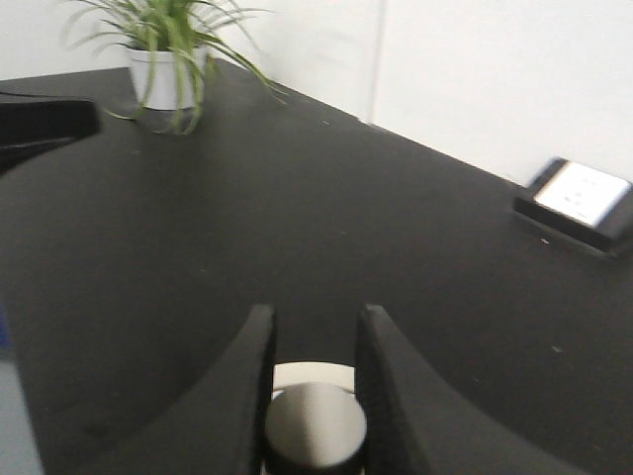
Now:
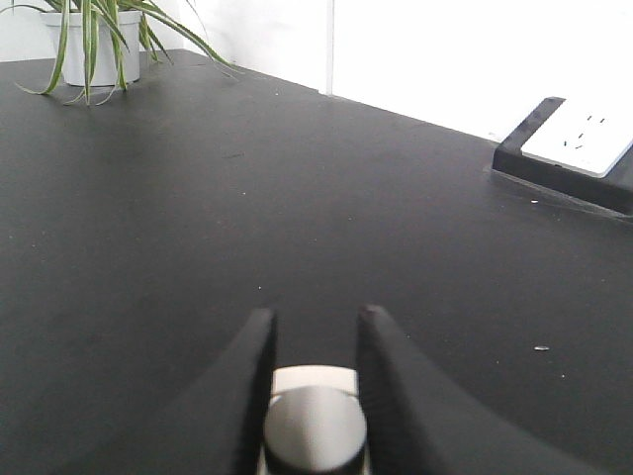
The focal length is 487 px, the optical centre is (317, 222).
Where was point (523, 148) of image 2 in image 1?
[536, 198]
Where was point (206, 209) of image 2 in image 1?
[317, 244]
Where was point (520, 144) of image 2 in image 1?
[533, 194]
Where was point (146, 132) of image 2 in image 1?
[241, 167]
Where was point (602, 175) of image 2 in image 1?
[594, 227]
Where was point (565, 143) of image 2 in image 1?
[567, 199]
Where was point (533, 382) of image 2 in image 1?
[551, 372]
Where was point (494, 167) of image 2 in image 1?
[513, 208]
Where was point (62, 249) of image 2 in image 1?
[239, 279]
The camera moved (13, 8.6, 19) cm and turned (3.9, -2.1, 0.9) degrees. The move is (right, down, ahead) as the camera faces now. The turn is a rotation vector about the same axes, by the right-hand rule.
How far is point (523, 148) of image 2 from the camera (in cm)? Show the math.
Match in image 1: (536, 198)
Lens distortion: small
Without the rotation = (536, 198) rotated by (-3.9, 2.1, -0.9) degrees = (557, 227)
Shift in y = 227 - 148 = 79 px
Pixels from centre = 227 - 222 = 5 px
Depth = (focal length * move down - pixels from centre * move ahead) / shift = (487 * 8.6 - 5 * 19) / 79 = (4188.2 - 95) / 79 = 4093.2 / 79 = 51.8 cm
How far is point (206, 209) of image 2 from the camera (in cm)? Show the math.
Match in image 1: (317, 244)
Lens distortion: small
Without the rotation = (317, 244) rotated by (-3.9, 2.1, -0.9) degrees = (336, 277)
Shift in x = 336 - 206 = 130 px
Pixels from centre = 336 - 317 = 19 px
Depth = (focal length * move right - pixels from centre * move ahead) / shift = (487 * 13 - 19 * 19) / 130 = (6331 - 361) / 130 = 5970 / 130 = 45.9 cm
